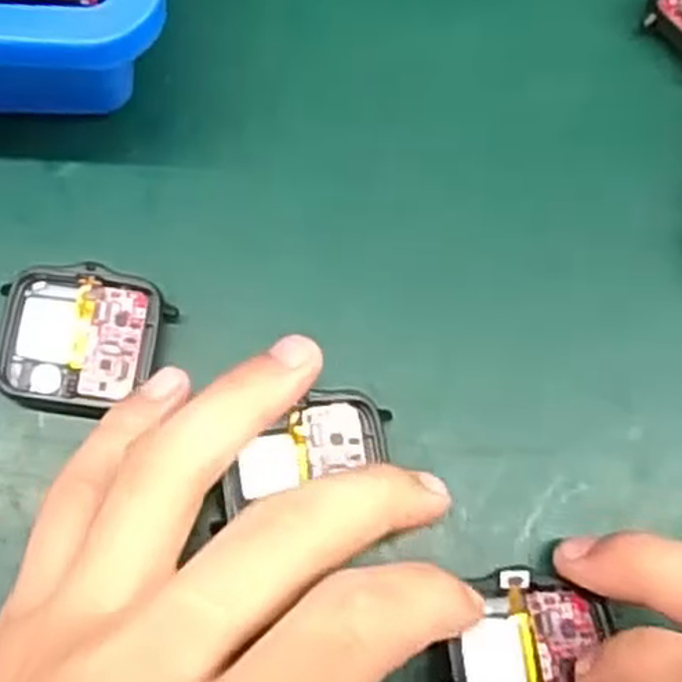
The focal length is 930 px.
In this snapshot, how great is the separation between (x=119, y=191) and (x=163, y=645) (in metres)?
0.136

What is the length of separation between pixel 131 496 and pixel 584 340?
5.35 inches

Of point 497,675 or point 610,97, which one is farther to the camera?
point 610,97

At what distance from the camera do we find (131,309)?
252mm

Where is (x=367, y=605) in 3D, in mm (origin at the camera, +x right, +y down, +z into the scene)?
(4, 51, 190)

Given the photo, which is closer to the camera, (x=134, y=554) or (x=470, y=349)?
(x=134, y=554)

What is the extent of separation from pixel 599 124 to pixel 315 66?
0.286 feet

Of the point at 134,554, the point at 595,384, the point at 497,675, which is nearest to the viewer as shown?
the point at 134,554

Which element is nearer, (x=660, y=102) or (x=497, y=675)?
(x=497, y=675)

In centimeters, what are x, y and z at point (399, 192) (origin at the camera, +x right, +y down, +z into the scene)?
(1.7, -4.4, 27.5)

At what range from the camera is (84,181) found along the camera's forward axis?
268 millimetres

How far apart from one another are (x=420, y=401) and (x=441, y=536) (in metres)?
0.035

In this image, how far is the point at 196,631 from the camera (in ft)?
0.612

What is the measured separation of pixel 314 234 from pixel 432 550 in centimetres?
9.1

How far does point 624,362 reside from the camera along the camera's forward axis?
270 mm

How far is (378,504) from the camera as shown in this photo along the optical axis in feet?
0.711

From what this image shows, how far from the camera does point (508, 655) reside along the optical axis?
24.2 cm

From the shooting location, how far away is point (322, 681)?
0.597ft

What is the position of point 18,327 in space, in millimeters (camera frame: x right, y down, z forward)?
(-89, -3, 249)

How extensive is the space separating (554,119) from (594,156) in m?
0.016

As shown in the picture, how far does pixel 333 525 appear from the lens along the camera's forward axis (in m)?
0.207

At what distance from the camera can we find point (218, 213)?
268 mm

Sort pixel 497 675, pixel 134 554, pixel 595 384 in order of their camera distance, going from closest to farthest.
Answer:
pixel 134 554
pixel 497 675
pixel 595 384
